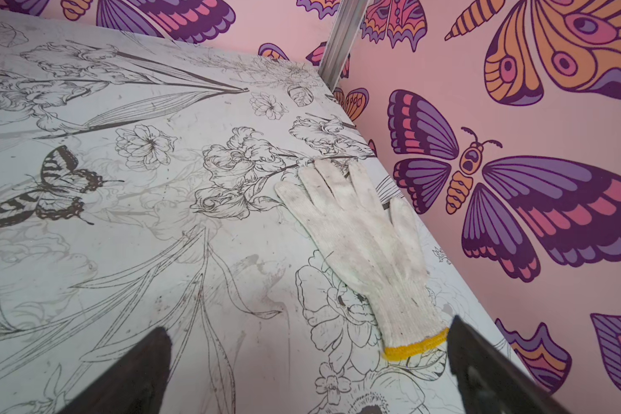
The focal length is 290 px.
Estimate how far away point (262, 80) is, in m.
0.46
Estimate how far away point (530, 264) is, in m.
0.29
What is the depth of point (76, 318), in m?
0.17
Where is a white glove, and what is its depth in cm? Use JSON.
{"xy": [359, 232], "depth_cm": 29.9}
